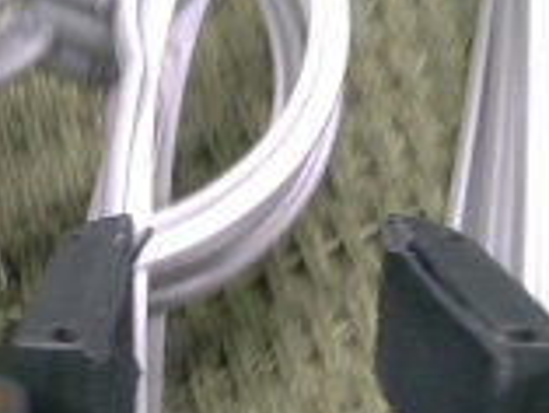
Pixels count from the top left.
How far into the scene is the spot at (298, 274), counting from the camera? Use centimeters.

21.6 cm

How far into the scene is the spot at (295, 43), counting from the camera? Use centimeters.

19.6 cm

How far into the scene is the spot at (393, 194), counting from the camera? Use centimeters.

22.4 cm

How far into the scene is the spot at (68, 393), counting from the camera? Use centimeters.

7.1 cm

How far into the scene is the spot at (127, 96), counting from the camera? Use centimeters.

16.1 cm

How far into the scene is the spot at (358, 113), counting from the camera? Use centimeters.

23.6 cm

